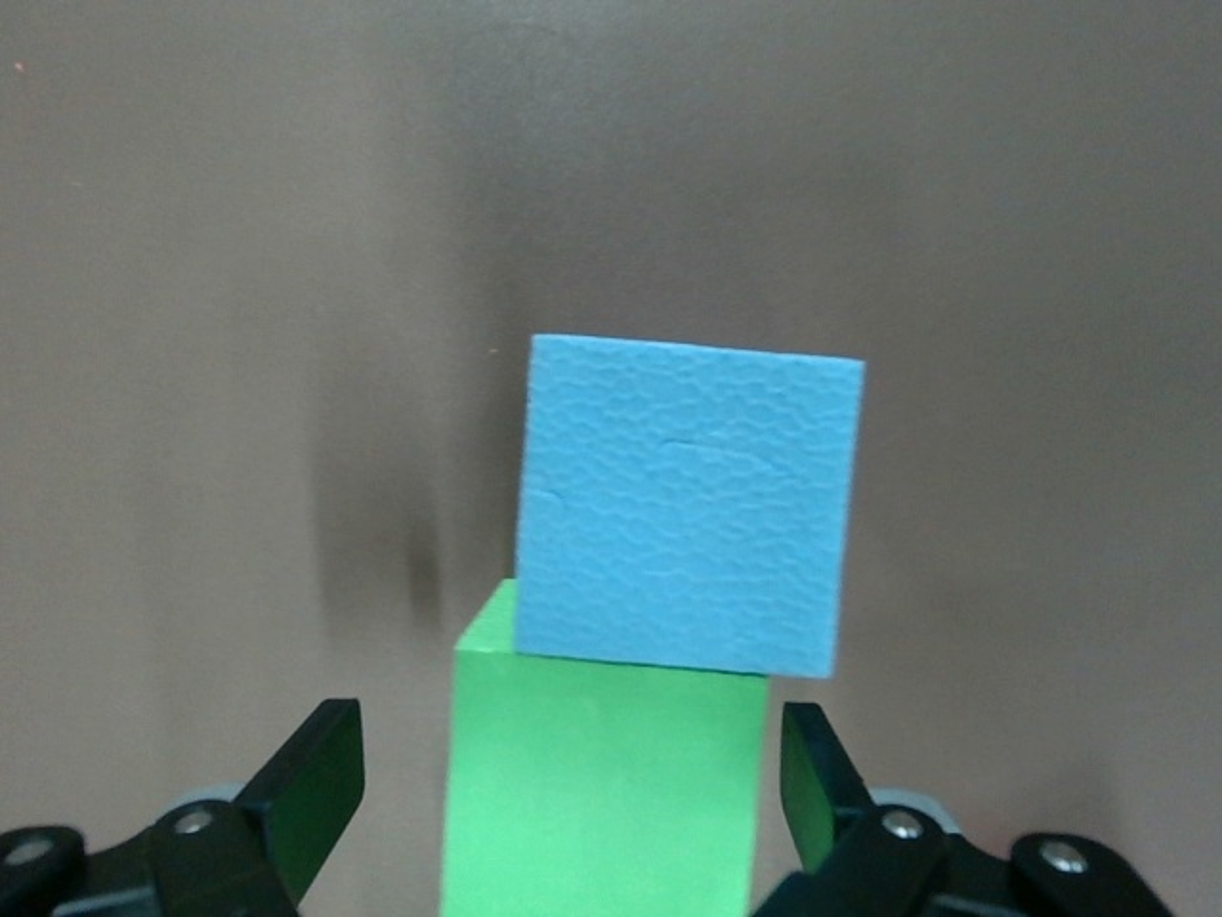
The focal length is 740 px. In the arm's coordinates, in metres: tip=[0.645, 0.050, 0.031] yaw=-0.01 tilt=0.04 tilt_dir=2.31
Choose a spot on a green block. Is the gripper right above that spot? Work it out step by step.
Green block: at (600, 797)
Spot straight below the gripper: (570, 746)
Offset right in the picture ≈ 0.008 m
Offset up in the picture ≈ 0.000 m
Picture right, in the arm's axes = (cos(yaw), sin(yaw)) = (cos(-0.01), sin(-0.01)) = (1.000, -0.010)
Picture up, in the arm's axes = (-sin(yaw), cos(yaw)) = (0.010, 1.000)
Move = offset right × picture right + offset up × picture up = 0.008 × (1.000, -0.010) + 0.000 × (0.010, 1.000) = (0.008, 0.000) m
New position = tip + move = (0.645, 0.050) + (0.008, 0.000) = (0.653, 0.050) m
Distance to move = √(0.008² + 0.000²) = 0.008 m
Lined up (within 0.02 m)? 0.008 < 0.02, so yes
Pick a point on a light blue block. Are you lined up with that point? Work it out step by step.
Light blue block: at (690, 469)
Spot straight below the gripper: (570, 746)
Offset right in the picture ≈ 0.025 m
Offset up in the picture ≈ 0.063 m
Picture right, in the arm's axes = (cos(yaw), sin(yaw)) = (cos(-0.01), sin(-0.01)) = (1.000, -0.010)
Picture up, in the arm's axes = (-sin(yaw), cos(yaw)) = (0.010, 1.000)
Move = offset right × picture right + offset up × picture up = 0.025 × (1.000, -0.010) + 0.063 × (0.010, 1.000) = (0.026, 0.063) m
New position = tip + move = (0.645, 0.050) + (0.026, 0.063) = (0.671, 0.113) m
Distance to move = √(0.026² + 0.063²) = 0.068 m
Lined up (within 0.02 m)? 0.068 ≥ 0.02, so no
